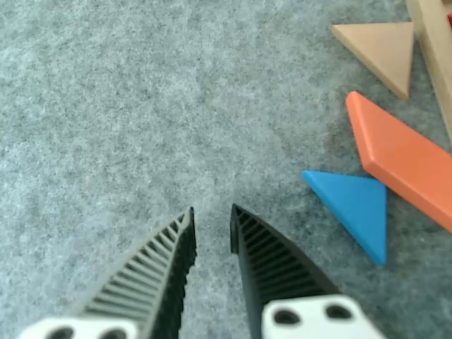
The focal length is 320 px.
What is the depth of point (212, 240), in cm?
13.1
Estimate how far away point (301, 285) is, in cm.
8.4
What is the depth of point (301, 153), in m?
0.13
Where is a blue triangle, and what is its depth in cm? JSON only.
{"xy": [352, 212], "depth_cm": 12.1}
